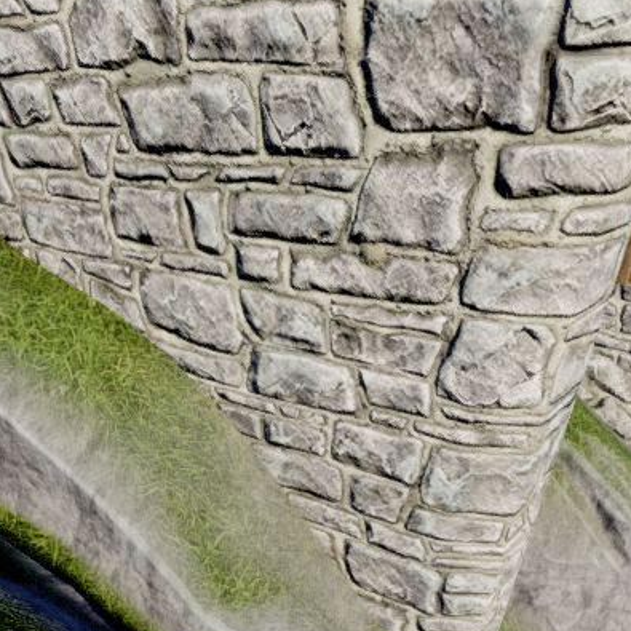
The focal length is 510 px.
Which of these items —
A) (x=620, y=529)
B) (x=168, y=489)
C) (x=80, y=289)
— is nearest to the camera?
(x=168, y=489)

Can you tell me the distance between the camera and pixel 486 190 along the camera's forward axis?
261 centimetres

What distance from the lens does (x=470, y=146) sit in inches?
101

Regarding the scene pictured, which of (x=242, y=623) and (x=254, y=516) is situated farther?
(x=254, y=516)

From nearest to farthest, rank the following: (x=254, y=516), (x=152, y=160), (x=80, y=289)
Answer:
(x=152, y=160) → (x=254, y=516) → (x=80, y=289)

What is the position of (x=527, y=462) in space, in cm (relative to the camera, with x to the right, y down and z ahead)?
(137, 97, 323)

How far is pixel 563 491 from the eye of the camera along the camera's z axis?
492 centimetres

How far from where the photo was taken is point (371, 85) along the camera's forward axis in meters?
2.67

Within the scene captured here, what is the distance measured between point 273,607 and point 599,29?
398 cm

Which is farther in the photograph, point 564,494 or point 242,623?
point 564,494

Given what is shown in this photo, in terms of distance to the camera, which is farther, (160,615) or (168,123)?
(160,615)

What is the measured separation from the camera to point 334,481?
3.84m

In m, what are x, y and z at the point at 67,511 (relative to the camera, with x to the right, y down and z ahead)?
(-1.92, 1.53, 3.72)

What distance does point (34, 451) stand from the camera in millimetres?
3659

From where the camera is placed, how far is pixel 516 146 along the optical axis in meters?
2.48

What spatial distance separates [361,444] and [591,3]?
2.62m

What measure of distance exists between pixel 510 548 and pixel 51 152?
4.44 m

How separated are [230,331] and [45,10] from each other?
2211 mm

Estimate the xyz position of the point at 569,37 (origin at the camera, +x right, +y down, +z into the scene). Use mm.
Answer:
(1028, -1099, 2308)

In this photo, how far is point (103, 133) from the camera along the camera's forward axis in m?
3.53

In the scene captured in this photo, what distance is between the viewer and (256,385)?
3.81 meters

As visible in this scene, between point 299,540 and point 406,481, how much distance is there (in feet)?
3.97

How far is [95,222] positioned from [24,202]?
0.73 m
